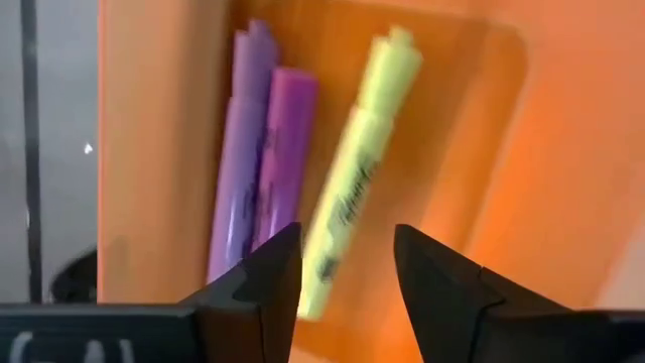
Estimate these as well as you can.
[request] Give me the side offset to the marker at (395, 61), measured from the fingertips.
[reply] Just about 0.5 in right.
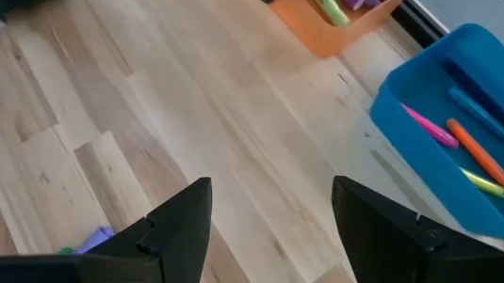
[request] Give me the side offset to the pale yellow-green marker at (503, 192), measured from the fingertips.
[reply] Just about 9.8 in right.
